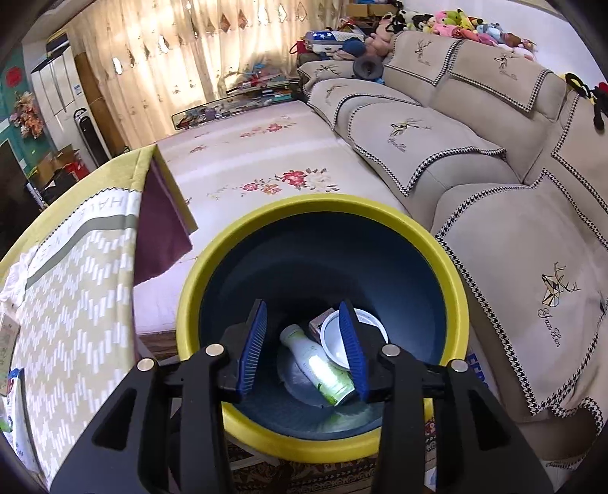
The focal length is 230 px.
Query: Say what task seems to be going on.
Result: The gripper seems to be picking items out of a bin or dropping them into it.
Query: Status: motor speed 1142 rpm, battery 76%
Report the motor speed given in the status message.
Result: 1142 rpm
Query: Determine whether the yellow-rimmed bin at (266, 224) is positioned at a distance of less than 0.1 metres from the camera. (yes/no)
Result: no
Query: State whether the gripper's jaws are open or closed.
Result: Open
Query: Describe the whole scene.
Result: A gripper with blue-padded fingers is held over a round dark bin with a yellow rim, which has a green and white bottle and a few other items inside. Around it is a living room with a beige sofa draped in covers, a floral-patterned surface and a table with a patterned cloth. Light curtains hang at the back, and stuffed toys sit along the top of the sofa.
